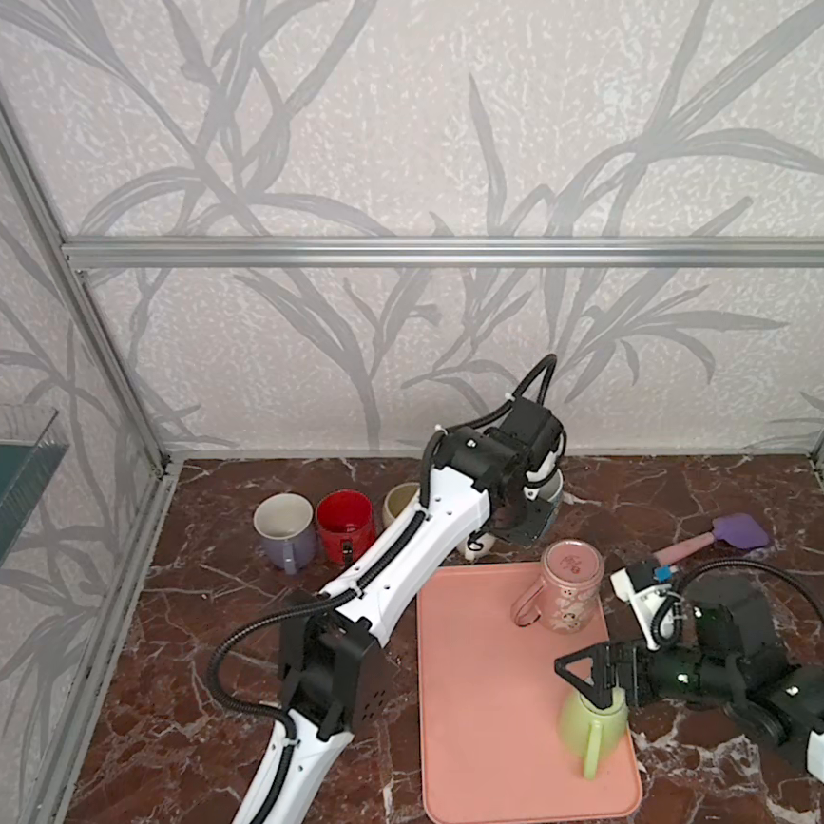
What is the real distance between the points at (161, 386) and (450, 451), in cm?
69.4
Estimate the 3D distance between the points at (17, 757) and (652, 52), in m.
1.164
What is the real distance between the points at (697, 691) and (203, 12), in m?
0.895
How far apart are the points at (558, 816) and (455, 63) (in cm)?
90.5
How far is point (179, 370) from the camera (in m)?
1.141
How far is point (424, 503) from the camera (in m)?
0.656
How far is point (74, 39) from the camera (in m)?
0.783
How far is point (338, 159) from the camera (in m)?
0.891
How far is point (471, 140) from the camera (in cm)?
88.2
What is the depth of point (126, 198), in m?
0.929
